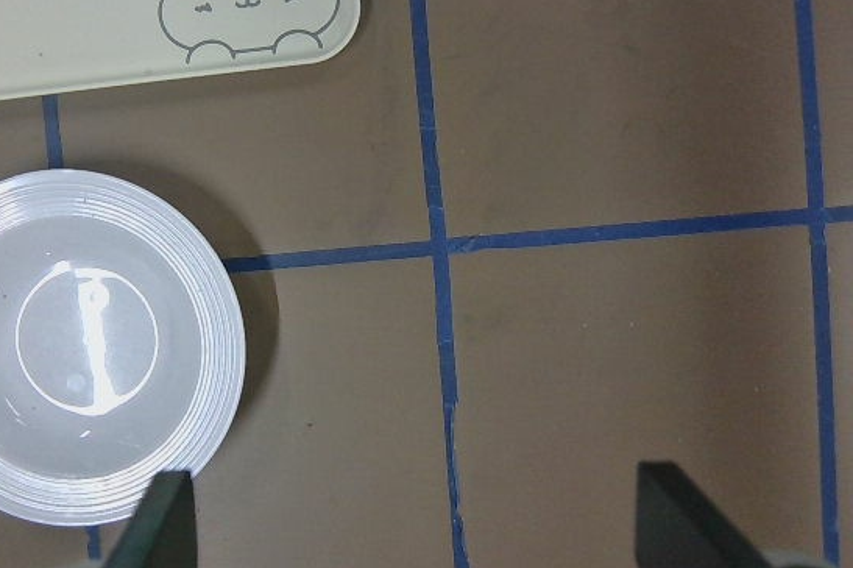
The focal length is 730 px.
the white round plate near (67, 325) axial distance ahead of gripper ... 31.6 centimeters
the white round plate near (67, 325) left-right offset from the fingertips ... left by 20.5 centimeters
